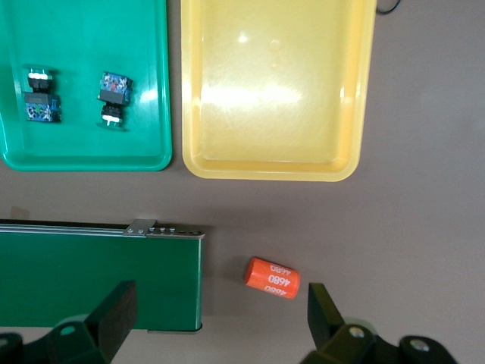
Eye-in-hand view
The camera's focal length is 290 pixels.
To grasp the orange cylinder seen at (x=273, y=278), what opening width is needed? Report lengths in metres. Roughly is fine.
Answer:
0.05
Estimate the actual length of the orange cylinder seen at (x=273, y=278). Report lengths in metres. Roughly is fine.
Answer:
0.09
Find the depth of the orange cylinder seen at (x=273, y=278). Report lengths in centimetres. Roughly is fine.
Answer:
47
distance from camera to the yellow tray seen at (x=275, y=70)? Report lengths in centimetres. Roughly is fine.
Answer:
44
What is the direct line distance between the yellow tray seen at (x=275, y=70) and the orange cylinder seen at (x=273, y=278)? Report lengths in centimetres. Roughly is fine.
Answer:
32
